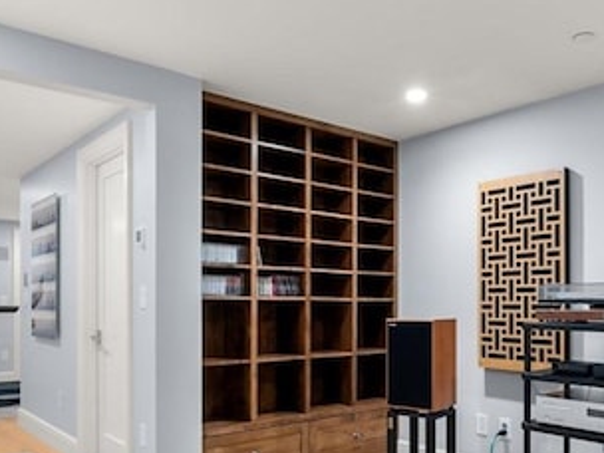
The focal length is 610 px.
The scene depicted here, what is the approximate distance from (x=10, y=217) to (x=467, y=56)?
298 inches

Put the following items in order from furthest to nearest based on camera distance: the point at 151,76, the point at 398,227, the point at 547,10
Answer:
the point at 398,227 > the point at 151,76 > the point at 547,10

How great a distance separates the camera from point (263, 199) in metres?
4.36

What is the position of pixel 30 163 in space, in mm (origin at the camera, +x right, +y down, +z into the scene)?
(-2342, -519, 5631)

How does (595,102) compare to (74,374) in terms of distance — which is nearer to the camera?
(595,102)

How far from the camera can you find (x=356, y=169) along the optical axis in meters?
4.44

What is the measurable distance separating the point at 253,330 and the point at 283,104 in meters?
1.43

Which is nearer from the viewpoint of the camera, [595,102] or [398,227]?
[595,102]

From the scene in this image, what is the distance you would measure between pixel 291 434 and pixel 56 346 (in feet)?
7.54

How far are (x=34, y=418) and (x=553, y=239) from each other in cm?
459

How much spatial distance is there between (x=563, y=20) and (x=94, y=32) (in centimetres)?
209

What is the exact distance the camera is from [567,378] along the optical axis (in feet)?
8.97

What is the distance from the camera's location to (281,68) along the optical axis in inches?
131

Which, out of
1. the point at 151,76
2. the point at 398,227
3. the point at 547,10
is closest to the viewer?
the point at 547,10

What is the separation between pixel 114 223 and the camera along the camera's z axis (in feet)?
14.2

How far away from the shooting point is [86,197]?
453cm

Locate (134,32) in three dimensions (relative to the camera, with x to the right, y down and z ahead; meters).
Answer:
(-0.75, -0.87, 2.95)

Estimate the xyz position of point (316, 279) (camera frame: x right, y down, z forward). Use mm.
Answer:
(124, 403, 4517)

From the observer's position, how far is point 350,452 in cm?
407

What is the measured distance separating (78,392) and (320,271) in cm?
200

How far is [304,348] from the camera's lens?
13.2 feet

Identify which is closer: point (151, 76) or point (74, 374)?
point (151, 76)

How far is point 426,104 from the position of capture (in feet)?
12.4
